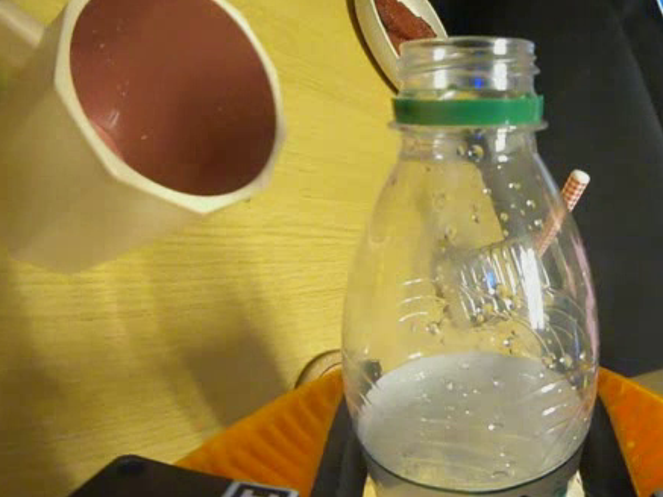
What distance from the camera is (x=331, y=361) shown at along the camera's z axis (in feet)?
0.957

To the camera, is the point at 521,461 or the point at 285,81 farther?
the point at 285,81

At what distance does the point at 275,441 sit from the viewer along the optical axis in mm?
113

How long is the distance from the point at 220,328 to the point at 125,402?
7.2 cm

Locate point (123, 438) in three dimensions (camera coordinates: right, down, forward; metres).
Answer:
(-0.090, 0.089, 0.176)

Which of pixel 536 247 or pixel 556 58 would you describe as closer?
pixel 536 247

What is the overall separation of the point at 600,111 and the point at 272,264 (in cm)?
52.9

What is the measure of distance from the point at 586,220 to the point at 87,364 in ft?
2.032

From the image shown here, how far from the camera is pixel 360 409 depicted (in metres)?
0.115

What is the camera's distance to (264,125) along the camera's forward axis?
160 mm

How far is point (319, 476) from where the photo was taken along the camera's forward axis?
9.8 cm

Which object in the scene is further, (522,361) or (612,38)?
(612,38)

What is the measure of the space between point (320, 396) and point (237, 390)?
0.363ft

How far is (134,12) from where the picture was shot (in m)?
0.137

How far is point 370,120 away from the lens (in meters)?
0.465

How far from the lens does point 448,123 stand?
89 millimetres

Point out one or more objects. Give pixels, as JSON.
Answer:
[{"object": "beige cup", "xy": [137, 112]}, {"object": "clear uncapped bottle", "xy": [469, 318]}]

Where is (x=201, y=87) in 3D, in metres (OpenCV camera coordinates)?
(-0.052, -0.066, 0.175)
